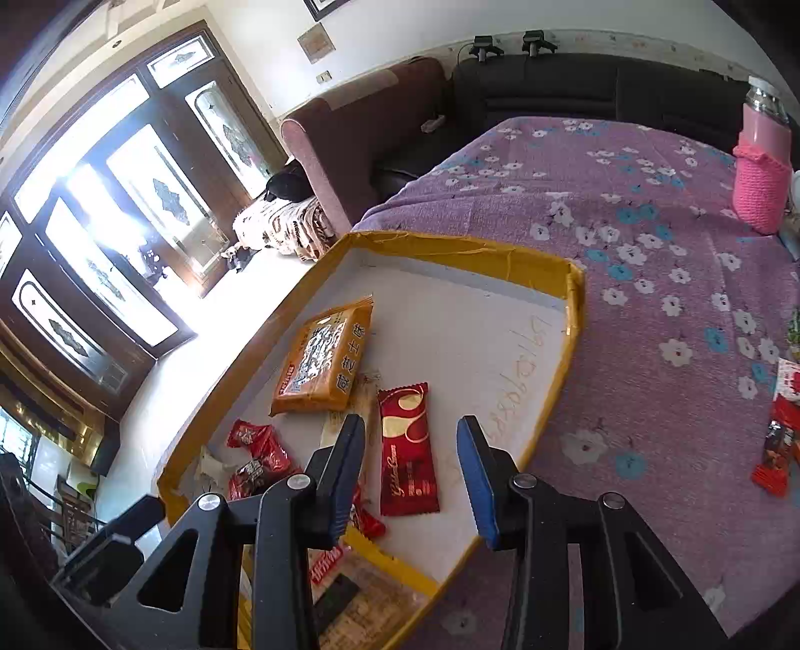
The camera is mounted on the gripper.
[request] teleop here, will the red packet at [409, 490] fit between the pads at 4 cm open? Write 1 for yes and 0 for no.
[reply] 1
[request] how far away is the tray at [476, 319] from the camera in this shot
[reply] 22.5 cm
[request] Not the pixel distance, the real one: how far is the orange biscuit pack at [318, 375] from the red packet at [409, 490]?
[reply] 10.0 cm
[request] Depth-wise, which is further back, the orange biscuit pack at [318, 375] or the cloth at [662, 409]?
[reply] the orange biscuit pack
